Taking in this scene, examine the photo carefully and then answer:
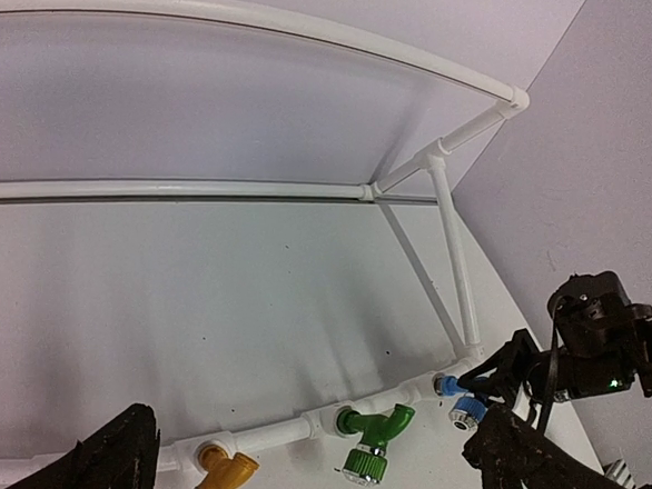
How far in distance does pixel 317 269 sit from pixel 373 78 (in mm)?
323

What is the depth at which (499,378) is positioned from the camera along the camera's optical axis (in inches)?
13.69

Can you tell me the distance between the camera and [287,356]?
47.3 centimetres

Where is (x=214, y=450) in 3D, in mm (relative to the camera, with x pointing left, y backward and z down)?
(103, -306, 192)

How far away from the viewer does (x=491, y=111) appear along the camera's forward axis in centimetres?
50.7

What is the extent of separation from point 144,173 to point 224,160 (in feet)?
0.446

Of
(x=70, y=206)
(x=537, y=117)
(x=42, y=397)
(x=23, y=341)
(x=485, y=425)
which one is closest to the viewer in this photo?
(x=485, y=425)

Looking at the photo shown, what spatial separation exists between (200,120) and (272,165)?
0.533ft

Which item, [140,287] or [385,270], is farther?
[385,270]

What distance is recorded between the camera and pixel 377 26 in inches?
19.61

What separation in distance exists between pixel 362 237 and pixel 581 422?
1.972ft

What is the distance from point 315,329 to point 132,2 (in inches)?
17.38

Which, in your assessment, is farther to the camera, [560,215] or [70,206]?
[560,215]

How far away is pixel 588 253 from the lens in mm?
621

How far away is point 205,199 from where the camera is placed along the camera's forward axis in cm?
59.7

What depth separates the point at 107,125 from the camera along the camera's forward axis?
46.5cm

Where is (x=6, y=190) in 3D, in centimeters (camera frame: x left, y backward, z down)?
(49.0, -43.3, -7.9)

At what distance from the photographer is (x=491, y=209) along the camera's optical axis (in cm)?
82.6

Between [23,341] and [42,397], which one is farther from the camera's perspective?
[23,341]

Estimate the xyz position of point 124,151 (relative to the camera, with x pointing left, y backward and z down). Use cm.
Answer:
(30.9, -51.2, -14.1)

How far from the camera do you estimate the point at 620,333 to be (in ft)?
0.838

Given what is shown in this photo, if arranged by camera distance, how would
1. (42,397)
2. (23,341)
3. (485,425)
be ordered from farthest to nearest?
(23,341) → (42,397) → (485,425)

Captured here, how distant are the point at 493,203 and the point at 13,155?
94.7cm
